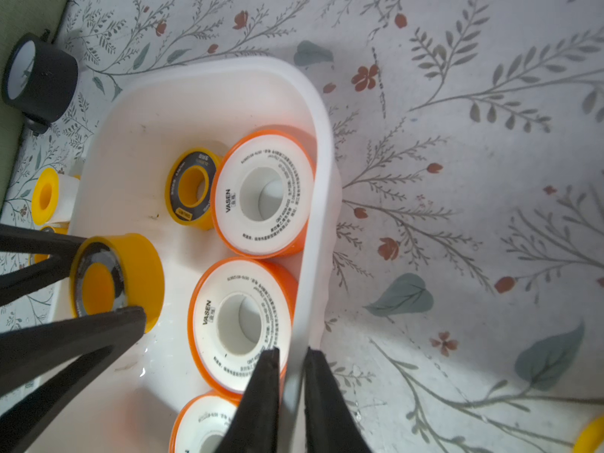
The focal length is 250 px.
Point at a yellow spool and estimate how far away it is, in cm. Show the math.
Position in the image: (194, 168)
Edge pixels: (187, 225), (196, 148)
Apparent size = sqrt((196 - 187)^2 + (225 - 148)^2) = 78 px
Real size ≈ 5.2 cm
Depth = focal length * real size / apparent size = 250 * 5.2 / 78 = 16.7 cm
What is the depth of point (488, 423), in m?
0.114
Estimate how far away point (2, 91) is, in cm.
31.6
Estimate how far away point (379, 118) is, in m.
0.154
